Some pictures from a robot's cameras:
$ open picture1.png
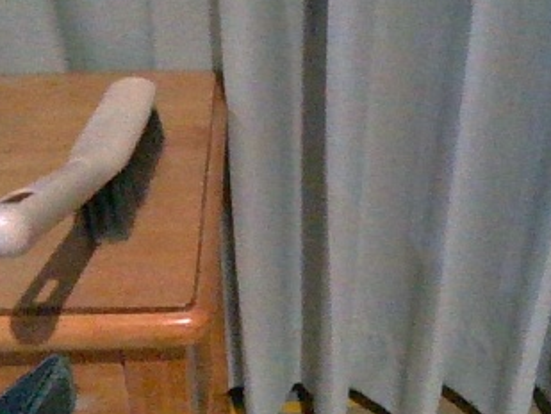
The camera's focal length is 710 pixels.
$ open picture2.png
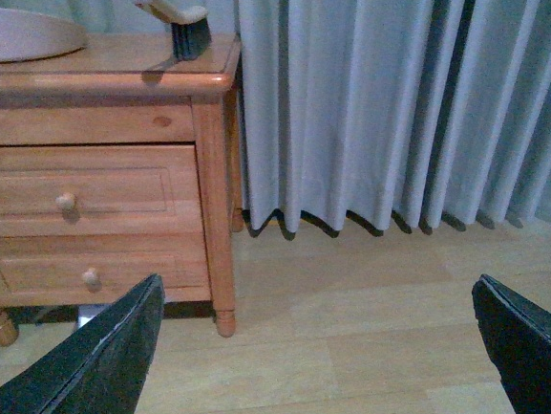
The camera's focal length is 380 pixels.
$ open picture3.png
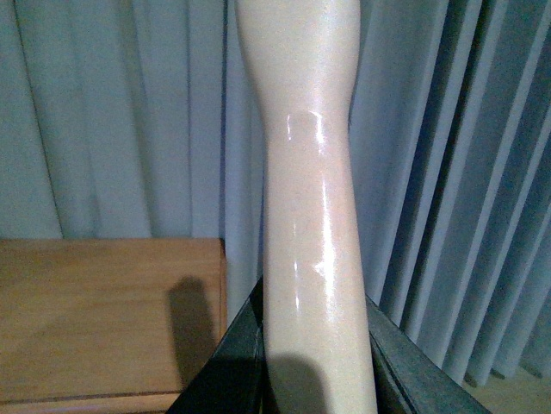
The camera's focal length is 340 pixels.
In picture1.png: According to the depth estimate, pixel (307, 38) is 736 millimeters from the camera.
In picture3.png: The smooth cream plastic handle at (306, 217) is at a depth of 78 millimeters.
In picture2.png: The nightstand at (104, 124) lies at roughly 505 millimeters from the camera.
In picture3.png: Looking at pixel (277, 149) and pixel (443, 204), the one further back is pixel (443, 204).
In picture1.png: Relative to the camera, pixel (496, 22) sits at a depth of 690 millimeters.
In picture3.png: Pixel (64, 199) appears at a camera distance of 736 millimeters.
